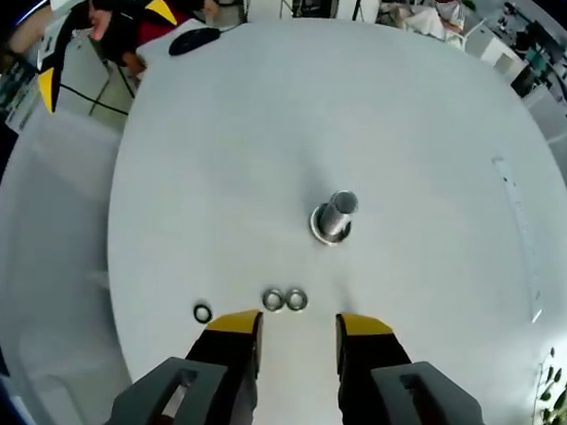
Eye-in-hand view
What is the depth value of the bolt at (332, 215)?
About 14.3 cm.
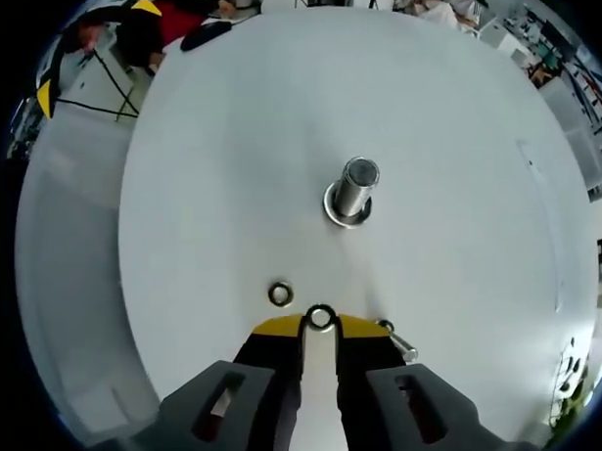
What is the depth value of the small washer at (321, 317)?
About 12.5 cm.
